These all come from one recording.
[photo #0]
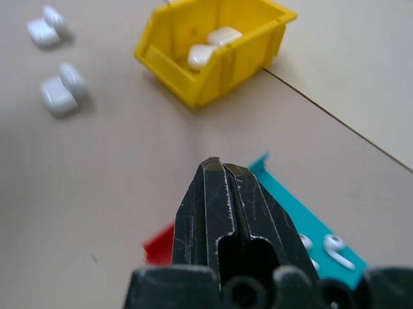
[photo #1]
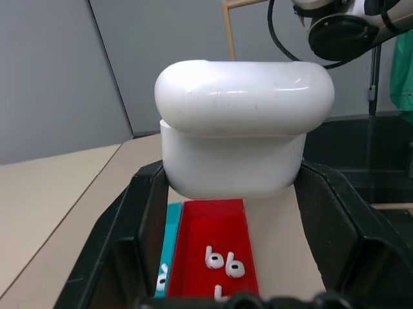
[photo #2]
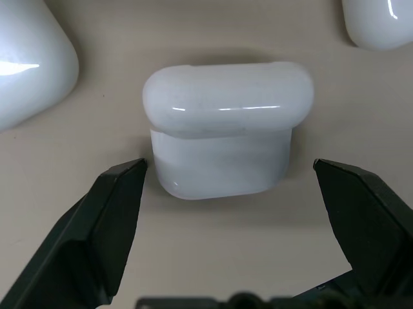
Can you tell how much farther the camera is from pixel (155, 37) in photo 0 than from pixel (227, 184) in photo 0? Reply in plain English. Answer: It's 22.7 centimeters deeper.
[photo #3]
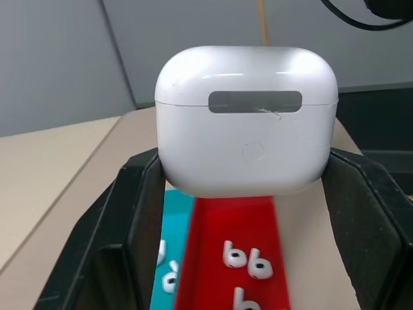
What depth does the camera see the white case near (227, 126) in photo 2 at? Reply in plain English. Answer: It's roughly 7.1 centimeters from the lens.
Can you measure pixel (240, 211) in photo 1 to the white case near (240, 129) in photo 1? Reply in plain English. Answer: Looks like 25.4 centimeters.
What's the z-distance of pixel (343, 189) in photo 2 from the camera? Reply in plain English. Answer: I'd say 8.0 centimeters.
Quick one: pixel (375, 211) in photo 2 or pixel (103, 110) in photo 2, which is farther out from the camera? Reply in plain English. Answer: Pixel (103, 110) in photo 2 lies farther out.
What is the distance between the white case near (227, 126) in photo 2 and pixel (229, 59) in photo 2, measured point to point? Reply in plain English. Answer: About 2.9 centimeters, straight-line.
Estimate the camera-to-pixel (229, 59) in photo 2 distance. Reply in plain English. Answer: Approximately 8.6 centimeters.
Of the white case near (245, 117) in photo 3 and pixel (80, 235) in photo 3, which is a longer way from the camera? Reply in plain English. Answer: The white case near (245, 117) in photo 3 is further.
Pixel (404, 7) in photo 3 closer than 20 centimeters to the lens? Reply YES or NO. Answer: NO
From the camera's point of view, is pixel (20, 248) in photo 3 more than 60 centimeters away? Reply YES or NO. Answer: NO
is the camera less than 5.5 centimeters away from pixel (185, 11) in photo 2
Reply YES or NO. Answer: NO
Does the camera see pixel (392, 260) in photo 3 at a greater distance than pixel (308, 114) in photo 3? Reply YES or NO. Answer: NO
